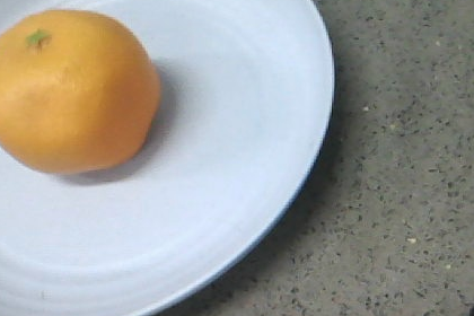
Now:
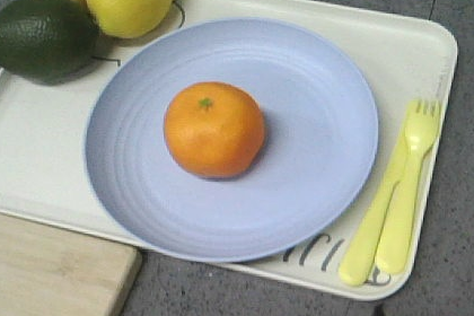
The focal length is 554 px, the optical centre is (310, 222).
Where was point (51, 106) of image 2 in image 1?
out of view
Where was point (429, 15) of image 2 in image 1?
out of view
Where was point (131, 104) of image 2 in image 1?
out of view
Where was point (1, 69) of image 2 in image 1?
out of view
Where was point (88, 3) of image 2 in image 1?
out of view
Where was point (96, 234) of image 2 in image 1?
out of view
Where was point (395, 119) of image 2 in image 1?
out of view
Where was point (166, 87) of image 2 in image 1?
out of view
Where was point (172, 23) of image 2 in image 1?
out of view
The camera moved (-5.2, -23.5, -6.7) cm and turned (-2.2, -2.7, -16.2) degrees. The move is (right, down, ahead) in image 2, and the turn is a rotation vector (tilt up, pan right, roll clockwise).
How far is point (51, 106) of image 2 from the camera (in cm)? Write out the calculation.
Same point in image 1: out of view, so can't triangulate
Depth ≈ 47.9 cm
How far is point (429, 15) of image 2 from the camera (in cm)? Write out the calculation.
Same point in image 1: out of view, so can't triangulate
Depth ≈ 51.0 cm
